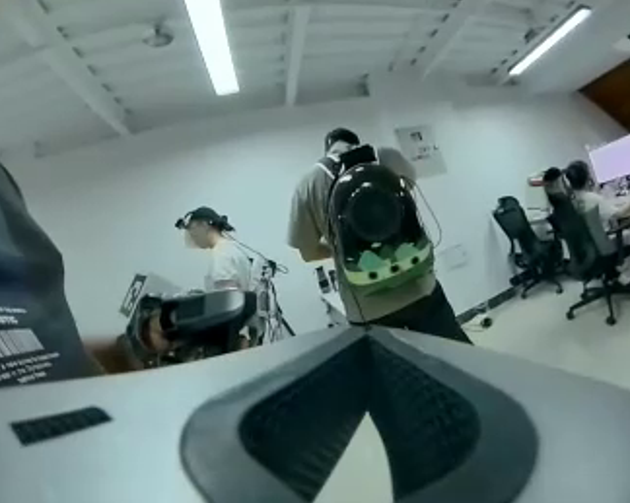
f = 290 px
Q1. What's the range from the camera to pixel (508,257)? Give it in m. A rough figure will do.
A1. ~3.0 meters

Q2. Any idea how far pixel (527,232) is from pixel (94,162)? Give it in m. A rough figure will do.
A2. ~4.4 meters

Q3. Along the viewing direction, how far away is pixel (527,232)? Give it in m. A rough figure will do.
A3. ~2.5 meters

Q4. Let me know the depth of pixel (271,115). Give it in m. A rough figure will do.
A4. ~2.9 meters

